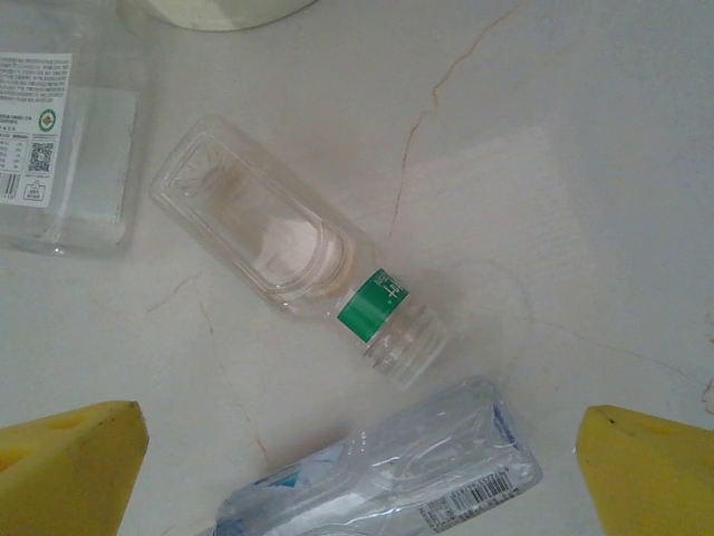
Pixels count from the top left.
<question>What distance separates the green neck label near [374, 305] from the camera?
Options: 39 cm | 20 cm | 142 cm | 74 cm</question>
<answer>20 cm</answer>
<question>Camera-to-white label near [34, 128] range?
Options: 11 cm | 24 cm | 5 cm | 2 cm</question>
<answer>24 cm</answer>
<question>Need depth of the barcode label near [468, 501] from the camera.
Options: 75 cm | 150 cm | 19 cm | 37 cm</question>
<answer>19 cm</answer>
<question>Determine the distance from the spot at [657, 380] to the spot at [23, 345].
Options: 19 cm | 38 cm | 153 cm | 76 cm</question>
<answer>38 cm</answer>
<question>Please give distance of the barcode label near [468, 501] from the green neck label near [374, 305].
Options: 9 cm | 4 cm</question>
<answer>9 cm</answer>
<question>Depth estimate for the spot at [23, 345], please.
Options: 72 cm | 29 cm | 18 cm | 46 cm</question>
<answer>29 cm</answer>
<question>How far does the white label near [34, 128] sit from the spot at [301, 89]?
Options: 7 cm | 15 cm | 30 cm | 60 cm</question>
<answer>15 cm</answer>
